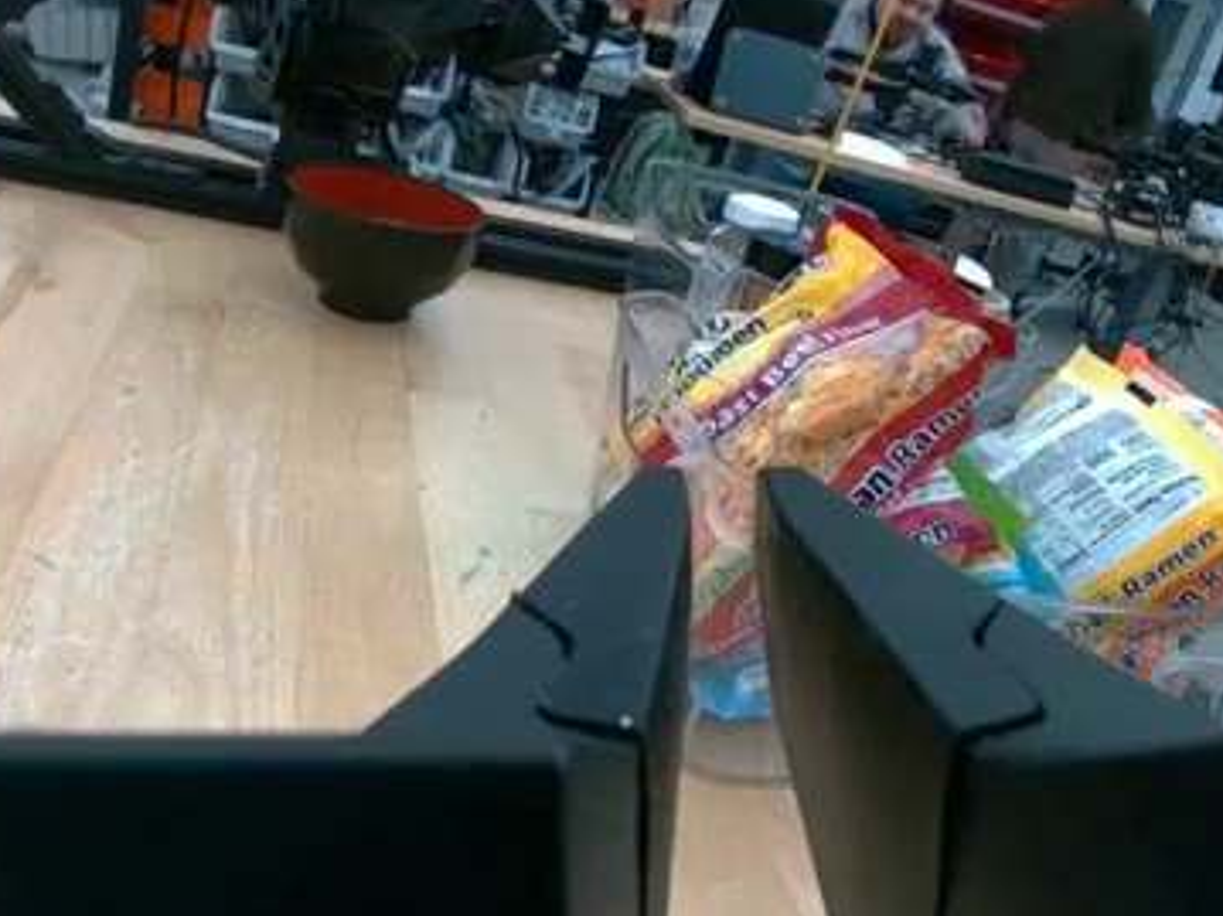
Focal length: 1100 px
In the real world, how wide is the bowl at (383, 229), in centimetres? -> about 10.2 cm
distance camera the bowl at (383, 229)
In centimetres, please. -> about 58.3 cm
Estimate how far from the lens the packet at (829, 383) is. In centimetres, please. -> about 34.6 cm
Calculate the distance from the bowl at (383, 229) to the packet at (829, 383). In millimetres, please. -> about 311 mm
